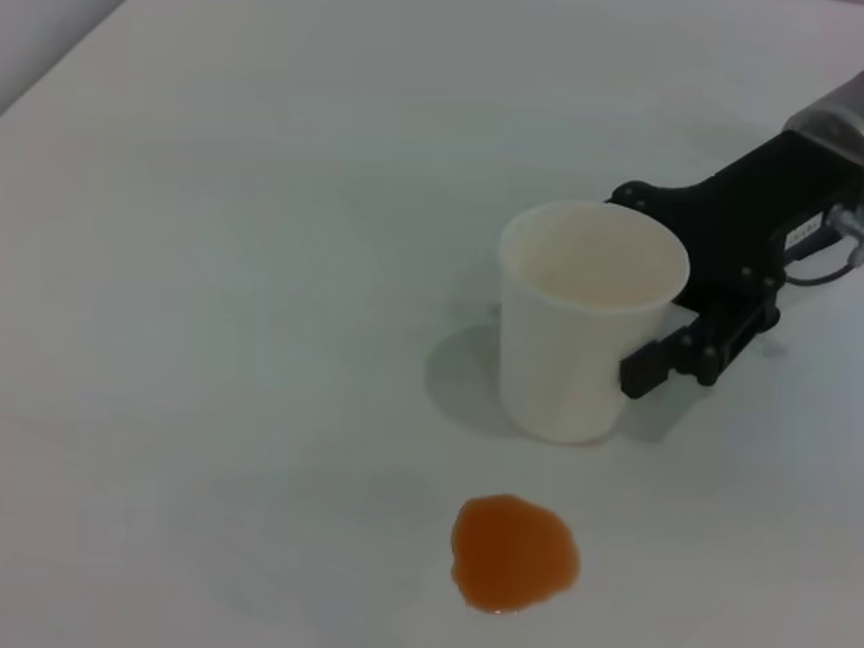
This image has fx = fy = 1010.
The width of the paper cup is 2.5 inches.
